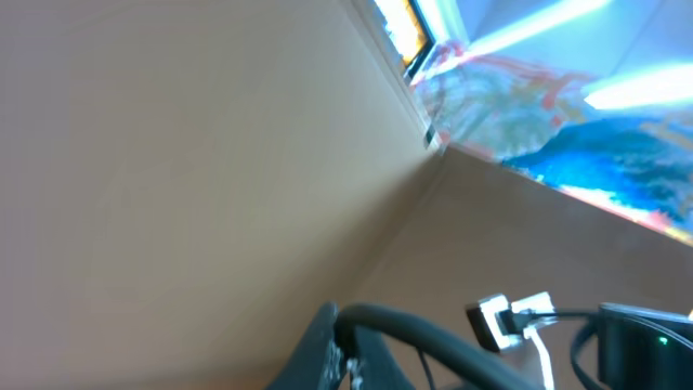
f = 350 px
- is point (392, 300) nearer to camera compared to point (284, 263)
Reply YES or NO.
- NO
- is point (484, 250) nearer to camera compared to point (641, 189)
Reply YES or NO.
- YES
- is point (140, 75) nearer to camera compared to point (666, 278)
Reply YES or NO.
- YES
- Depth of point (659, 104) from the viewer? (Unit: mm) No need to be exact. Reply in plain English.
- The depth is 2191 mm.
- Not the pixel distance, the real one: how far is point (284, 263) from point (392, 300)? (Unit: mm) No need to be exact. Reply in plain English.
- 397 mm
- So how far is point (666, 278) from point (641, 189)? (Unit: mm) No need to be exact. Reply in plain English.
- approx 1858 mm
